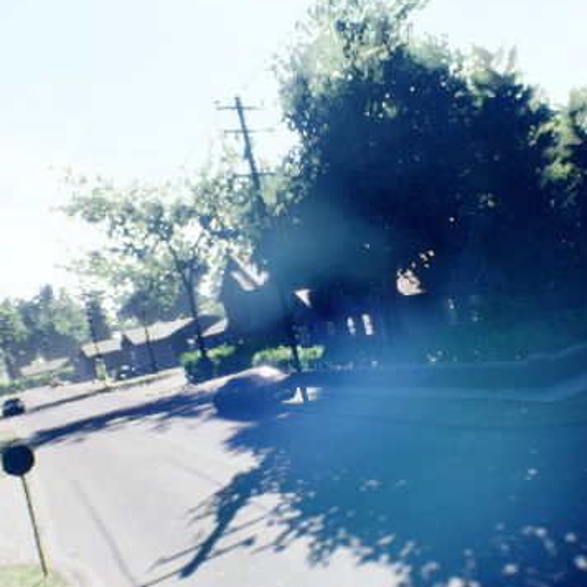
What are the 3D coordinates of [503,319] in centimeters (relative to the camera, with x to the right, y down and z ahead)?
(680, 87, 1686)

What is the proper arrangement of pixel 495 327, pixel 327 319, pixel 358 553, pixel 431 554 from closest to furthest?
1. pixel 431 554
2. pixel 358 553
3. pixel 495 327
4. pixel 327 319

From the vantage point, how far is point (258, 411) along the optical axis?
21.0 metres

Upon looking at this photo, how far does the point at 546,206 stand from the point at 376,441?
9846 mm

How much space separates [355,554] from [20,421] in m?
42.8

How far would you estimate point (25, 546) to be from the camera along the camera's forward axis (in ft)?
36.3

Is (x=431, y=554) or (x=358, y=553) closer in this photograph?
(x=431, y=554)

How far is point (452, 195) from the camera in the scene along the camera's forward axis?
23484 mm

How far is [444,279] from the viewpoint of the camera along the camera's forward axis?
3042 cm

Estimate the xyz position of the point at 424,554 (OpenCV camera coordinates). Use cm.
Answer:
(178, 356, 694)

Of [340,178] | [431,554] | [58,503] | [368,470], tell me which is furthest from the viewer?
[340,178]

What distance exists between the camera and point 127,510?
1201cm

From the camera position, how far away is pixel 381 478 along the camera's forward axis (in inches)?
406

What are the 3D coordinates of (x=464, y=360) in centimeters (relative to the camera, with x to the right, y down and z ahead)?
(566, 225, 1723)

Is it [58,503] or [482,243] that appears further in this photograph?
[482,243]

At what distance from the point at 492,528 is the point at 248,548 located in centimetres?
386

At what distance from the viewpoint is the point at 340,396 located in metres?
20.2

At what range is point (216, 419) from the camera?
2202 cm

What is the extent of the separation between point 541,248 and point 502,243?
5.03 ft

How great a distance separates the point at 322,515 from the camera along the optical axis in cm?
914

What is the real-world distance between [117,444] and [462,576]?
1788 centimetres

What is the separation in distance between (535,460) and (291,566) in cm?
493

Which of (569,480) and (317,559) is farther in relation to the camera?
(569,480)
